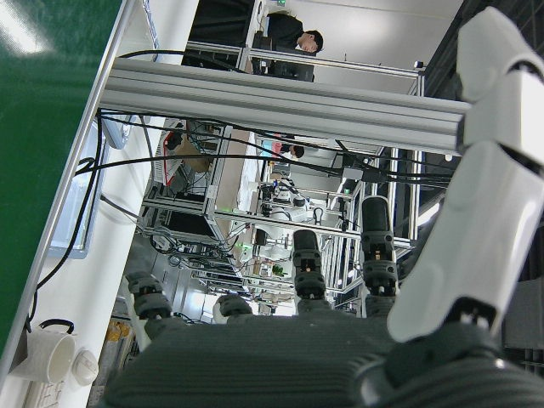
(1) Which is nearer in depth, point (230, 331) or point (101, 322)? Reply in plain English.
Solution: In this photo, of point (230, 331) and point (101, 322), the one closer to the camera is point (230, 331).
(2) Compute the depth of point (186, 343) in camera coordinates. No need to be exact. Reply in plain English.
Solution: From the viewpoint of this photo, point (186, 343) is 10 centimetres away.
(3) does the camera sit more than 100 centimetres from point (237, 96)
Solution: no
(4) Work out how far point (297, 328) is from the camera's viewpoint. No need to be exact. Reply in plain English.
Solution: The camera is separated from point (297, 328) by 11 centimetres.
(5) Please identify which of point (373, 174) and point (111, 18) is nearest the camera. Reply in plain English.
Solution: From the camera's viewpoint, the closer of point (373, 174) and point (111, 18) is point (111, 18).
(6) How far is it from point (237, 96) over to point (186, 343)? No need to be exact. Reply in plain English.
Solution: The straight-line distance between point (237, 96) and point (186, 343) is 43 centimetres.
